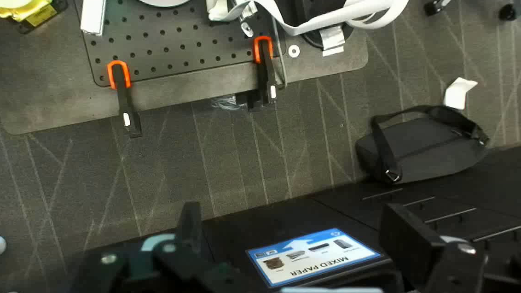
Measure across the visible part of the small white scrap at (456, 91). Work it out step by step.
Actual span ≈ 10.2 cm
Edge pixels: (446, 86), (466, 96)
Span in pixels = √((466 − 446)² + (96 − 86)²) = 22 px
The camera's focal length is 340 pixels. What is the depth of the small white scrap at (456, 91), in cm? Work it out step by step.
Distance = focal length × actual span ÷ span in pixels = 340 × 10.2 ÷ 22 = 157.6 cm
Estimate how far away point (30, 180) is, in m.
1.24
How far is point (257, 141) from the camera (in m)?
1.37
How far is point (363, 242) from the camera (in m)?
0.88
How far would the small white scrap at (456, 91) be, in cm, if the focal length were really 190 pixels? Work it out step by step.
Distance = focal length × actual span ÷ span in pixels = 190 × 10.2 ÷ 22 = 88.1 cm
